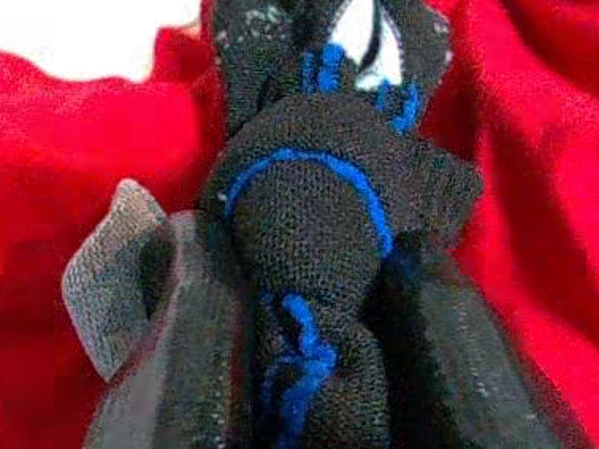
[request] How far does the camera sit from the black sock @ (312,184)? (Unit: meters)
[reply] Maybe 0.084 m.
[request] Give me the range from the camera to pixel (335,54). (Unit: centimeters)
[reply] Looks like 10.4 cm.
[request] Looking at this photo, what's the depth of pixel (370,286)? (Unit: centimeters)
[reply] 8.3 cm.
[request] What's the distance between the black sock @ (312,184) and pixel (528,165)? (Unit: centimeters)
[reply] Straight line: 5.4 cm.
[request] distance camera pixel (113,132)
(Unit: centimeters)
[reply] I'd say 13.5 cm.
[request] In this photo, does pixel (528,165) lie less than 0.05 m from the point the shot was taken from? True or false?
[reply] False
